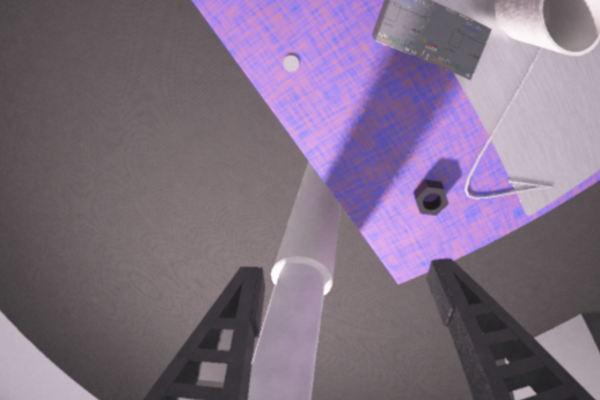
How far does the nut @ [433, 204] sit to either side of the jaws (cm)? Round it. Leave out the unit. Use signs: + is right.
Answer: +15
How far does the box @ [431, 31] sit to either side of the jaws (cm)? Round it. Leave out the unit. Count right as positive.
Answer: +10
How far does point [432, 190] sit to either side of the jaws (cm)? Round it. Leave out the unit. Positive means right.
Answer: +14
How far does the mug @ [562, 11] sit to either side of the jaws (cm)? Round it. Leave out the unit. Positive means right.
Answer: +26
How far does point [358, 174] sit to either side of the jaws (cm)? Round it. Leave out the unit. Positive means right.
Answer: +5
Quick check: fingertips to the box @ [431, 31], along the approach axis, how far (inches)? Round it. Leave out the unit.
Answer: 9
